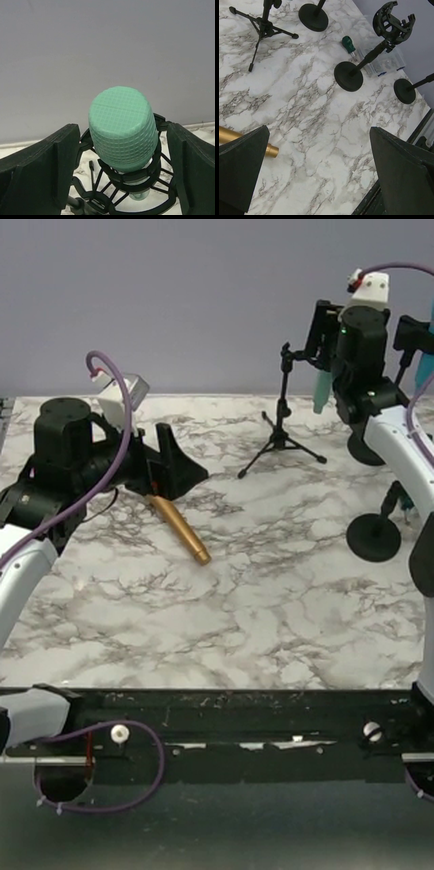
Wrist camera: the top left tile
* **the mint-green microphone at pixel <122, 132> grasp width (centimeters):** 3.7
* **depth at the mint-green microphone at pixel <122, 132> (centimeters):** 11.0
